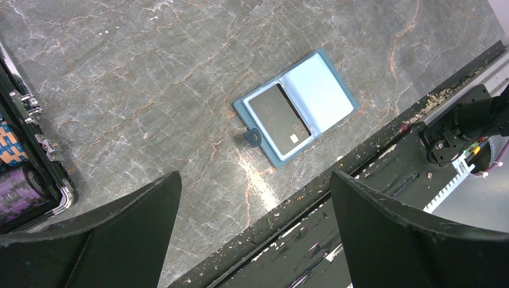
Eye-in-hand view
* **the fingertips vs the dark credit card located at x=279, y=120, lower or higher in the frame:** lower
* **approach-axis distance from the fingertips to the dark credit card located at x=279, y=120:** 166 mm
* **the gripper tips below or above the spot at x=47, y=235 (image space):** above
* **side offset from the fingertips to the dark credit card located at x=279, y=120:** 30 mm right
